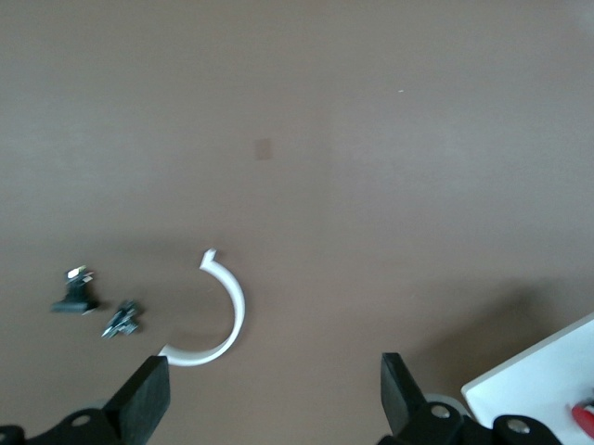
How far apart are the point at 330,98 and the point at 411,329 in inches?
14.49

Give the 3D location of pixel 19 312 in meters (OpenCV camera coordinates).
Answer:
(-0.428, 0.132, 0.545)

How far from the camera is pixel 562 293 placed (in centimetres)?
54.8

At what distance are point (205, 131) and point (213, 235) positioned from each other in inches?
6.03

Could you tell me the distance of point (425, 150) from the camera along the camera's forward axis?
0.523 metres

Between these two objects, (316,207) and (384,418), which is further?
(384,418)

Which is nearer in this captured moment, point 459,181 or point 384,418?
point 459,181

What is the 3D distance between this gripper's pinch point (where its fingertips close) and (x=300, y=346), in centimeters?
41.1

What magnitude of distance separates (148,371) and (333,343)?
454mm

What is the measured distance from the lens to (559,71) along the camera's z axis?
51.2 cm

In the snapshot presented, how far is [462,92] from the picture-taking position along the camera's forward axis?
51.4 cm

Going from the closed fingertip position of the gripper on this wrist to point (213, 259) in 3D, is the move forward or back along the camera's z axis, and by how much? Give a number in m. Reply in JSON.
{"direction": "forward", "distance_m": 0.375}

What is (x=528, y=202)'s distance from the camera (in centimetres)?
53.3

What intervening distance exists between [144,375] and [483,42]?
0.585 m

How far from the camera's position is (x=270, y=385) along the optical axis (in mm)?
562

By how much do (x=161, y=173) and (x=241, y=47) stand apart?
214 millimetres

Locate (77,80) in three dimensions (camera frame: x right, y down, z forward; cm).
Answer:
(-31.7, -20.9, 50.8)

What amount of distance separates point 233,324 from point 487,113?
0.490 metres

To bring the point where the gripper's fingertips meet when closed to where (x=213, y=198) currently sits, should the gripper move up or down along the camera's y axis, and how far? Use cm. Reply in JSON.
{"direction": "up", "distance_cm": 10.3}

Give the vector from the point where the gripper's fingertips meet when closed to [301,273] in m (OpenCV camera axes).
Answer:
(0.012, 0.009, 0.379)

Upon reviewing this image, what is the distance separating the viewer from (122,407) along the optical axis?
0.113 m

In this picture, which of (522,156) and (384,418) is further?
(384,418)

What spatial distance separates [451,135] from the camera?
1.710 feet

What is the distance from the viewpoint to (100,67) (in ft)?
1.662

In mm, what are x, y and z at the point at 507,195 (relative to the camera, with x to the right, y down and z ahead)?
(308, -47, 531)
